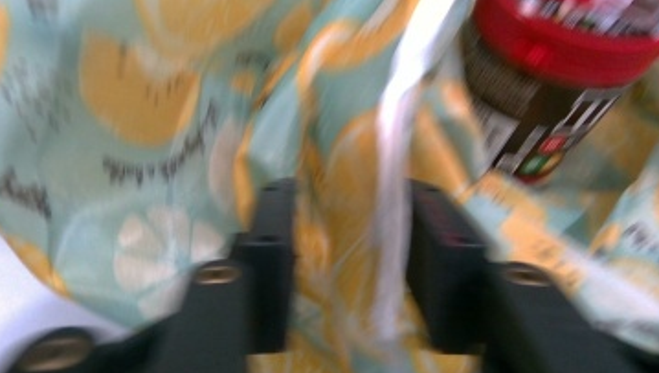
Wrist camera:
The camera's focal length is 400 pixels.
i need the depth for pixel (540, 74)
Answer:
13.9 centimeters, roughly.
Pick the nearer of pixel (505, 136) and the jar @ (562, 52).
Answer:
Pretty sure it's the jar @ (562, 52).
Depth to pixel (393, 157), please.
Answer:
8.5 centimeters.
